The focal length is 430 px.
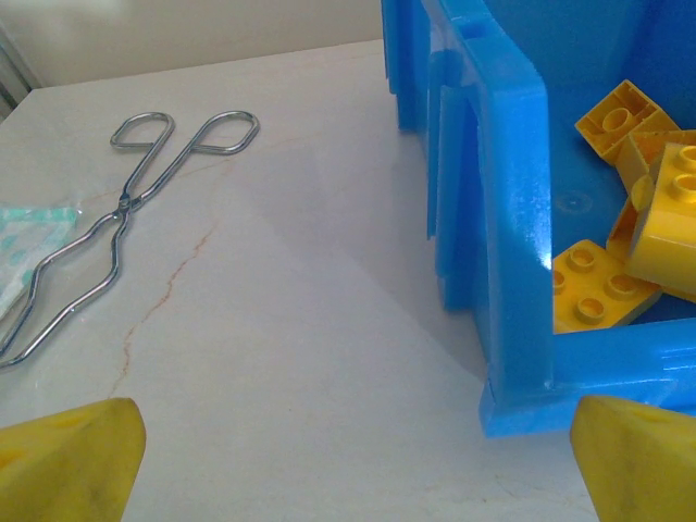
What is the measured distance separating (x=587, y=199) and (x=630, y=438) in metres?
0.163

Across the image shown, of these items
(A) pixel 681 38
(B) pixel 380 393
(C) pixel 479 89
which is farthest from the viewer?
(A) pixel 681 38

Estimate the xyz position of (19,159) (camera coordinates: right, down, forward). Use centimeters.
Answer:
(-23.9, -7.3, 30.7)

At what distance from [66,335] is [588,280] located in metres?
0.225

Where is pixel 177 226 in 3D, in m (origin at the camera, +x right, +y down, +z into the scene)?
(-0.095, -0.019, 0.238)

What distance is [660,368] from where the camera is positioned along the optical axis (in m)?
0.100

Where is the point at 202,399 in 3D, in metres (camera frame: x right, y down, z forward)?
(-0.058, 0.055, 0.168)

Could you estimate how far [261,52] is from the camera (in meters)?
0.402

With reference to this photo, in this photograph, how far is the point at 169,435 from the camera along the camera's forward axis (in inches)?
6.30

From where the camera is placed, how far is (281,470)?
0.483 feet

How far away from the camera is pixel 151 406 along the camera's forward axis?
16.9 centimetres

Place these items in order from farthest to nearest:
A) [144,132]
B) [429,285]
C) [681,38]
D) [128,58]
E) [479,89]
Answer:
[128,58] → [144,132] → [681,38] → [429,285] → [479,89]

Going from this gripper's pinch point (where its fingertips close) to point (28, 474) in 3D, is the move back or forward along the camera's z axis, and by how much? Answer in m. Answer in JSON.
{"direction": "back", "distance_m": 0.030}

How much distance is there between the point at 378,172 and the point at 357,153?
0.079 feet

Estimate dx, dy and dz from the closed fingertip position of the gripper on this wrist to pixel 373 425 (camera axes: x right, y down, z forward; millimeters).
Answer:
(7, 25, 60)

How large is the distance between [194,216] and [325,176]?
7.9 cm

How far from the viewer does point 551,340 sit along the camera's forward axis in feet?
0.317

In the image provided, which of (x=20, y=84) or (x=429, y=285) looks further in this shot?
(x=20, y=84)

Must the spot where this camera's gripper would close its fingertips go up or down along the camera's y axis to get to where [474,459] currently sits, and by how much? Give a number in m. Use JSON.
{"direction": "down", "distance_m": 0.032}

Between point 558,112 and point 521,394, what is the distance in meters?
0.217

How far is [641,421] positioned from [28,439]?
10.8 centimetres

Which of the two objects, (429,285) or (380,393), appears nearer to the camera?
(380,393)

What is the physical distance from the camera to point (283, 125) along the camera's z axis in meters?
0.295

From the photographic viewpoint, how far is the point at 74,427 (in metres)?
0.077

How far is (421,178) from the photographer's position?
24.0 centimetres

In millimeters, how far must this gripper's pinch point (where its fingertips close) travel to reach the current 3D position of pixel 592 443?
49

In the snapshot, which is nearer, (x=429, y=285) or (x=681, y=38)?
(x=429, y=285)
